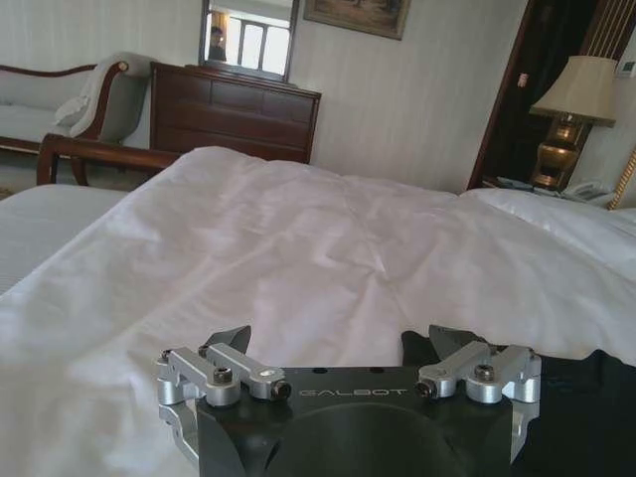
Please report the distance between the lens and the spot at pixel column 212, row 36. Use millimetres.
Somewhere near 2933 millimetres.
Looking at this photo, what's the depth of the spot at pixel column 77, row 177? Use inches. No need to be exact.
The camera is 100 inches from the spot at pixel column 77, row 177.
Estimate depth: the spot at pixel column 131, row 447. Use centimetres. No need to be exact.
27 centimetres from the camera.
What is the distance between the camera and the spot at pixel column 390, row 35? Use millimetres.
Maybe 3105 millimetres.
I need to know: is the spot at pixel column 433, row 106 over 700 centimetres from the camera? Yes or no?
No
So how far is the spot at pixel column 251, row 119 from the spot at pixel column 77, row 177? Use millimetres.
~1210 millimetres
